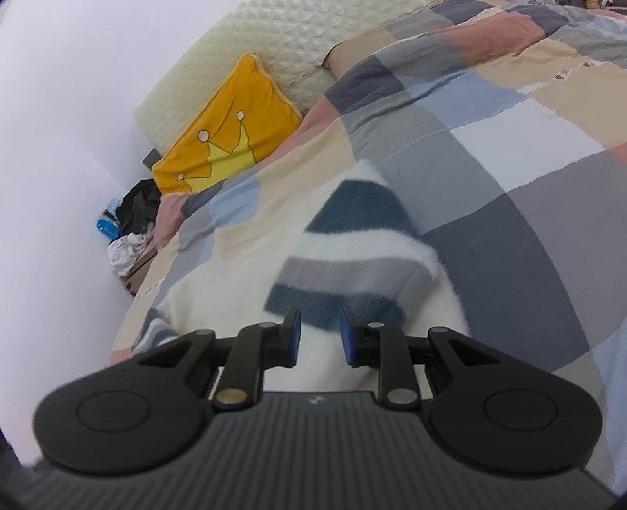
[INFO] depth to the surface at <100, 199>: 125.6 centimeters
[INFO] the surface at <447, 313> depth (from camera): 19.7 centimeters
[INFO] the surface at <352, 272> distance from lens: 25.4 centimeters
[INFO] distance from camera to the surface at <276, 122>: 86.8 centimeters
